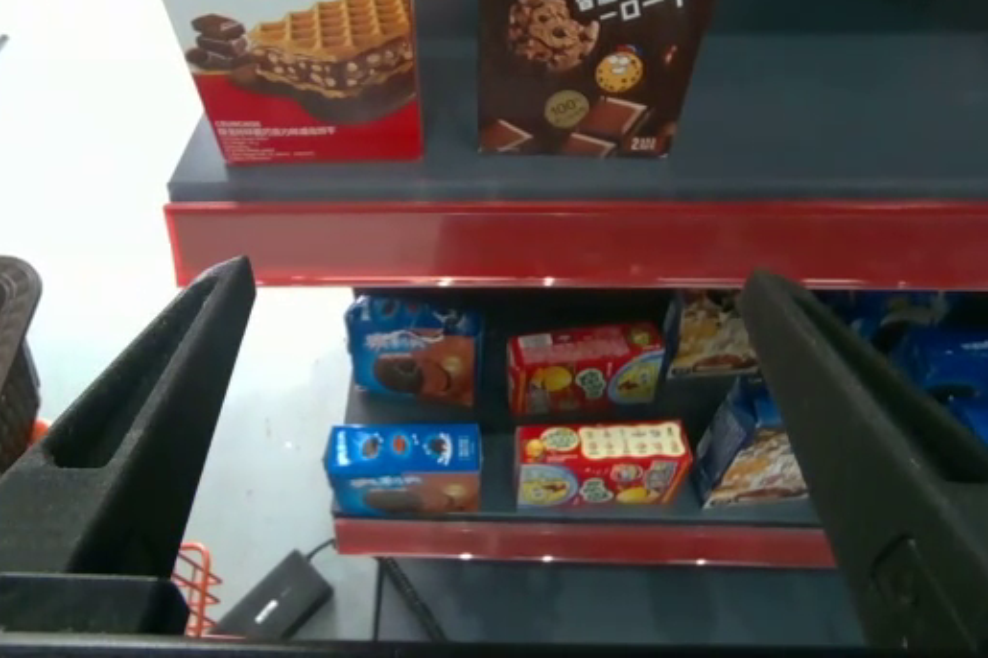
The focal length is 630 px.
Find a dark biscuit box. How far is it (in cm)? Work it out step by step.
Location: (589, 27)
Endpoints: (480, 62), (693, 62)
Span in the image = 693 - 480 = 213 px
Physical span: about 8.1 cm
Depth = focal length * physical span / span in the image = 630 * 8.1 / 213 = 24.0 cm
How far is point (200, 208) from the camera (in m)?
0.269
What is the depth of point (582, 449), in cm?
51.6
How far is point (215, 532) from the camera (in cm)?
109.1
